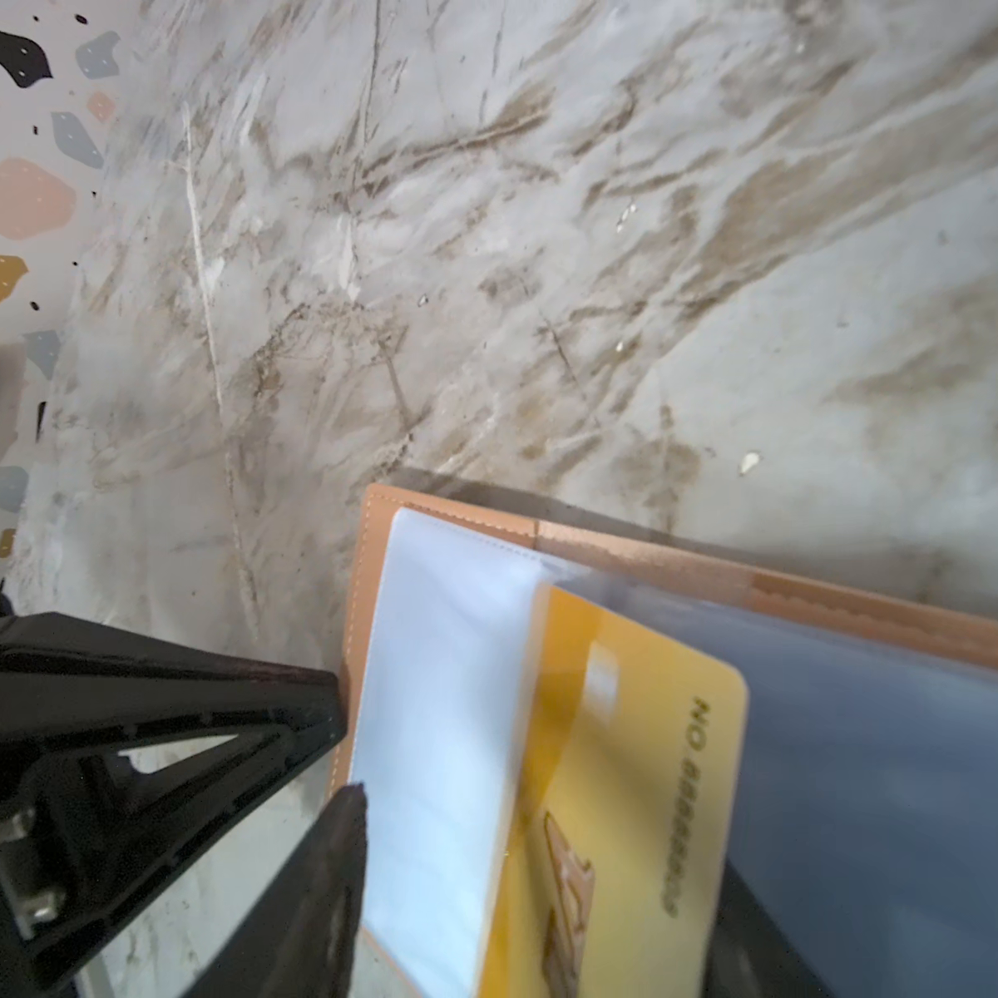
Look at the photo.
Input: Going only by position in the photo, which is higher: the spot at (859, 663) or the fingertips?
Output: the spot at (859, 663)
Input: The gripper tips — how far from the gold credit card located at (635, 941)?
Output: 2.7 centimeters
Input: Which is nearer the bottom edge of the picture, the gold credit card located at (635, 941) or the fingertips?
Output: the gold credit card located at (635, 941)
